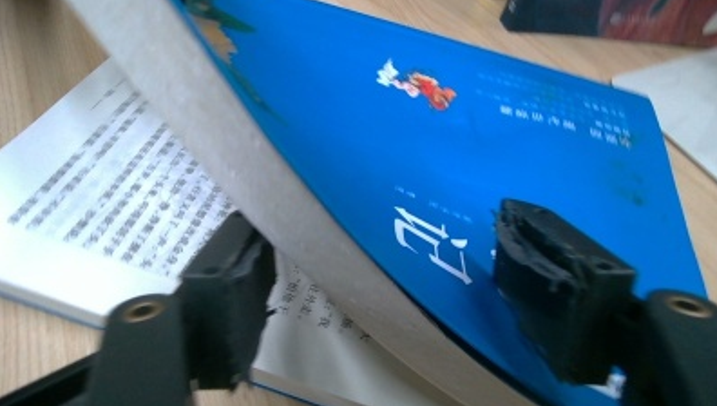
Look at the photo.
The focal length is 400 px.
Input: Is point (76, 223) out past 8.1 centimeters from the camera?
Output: Yep.
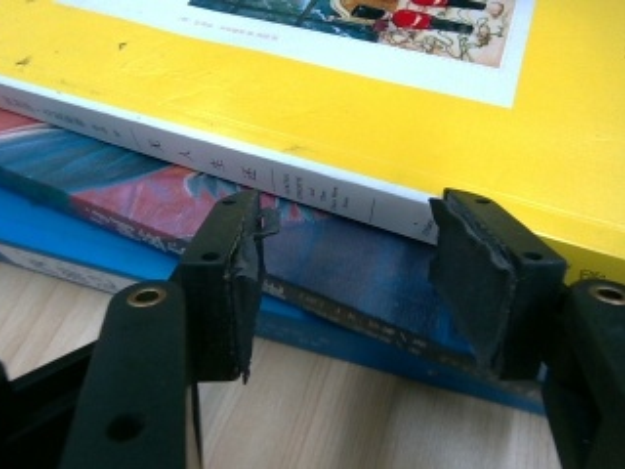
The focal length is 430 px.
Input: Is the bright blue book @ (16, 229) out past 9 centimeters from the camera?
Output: Yep.
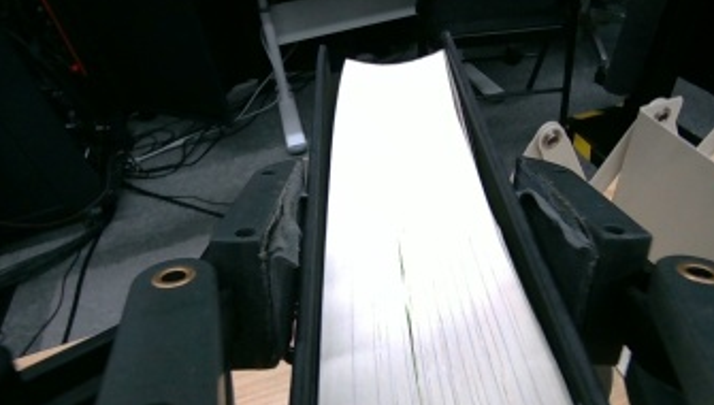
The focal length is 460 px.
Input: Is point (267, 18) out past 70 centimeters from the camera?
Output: Yep.
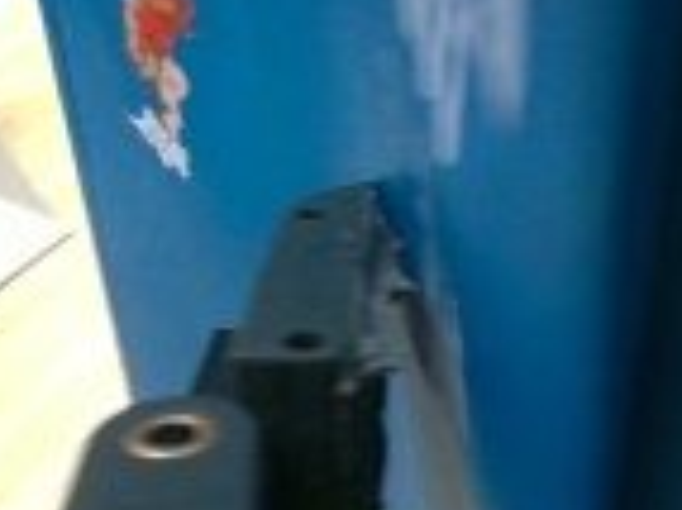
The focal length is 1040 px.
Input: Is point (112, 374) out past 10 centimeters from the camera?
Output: Yep.
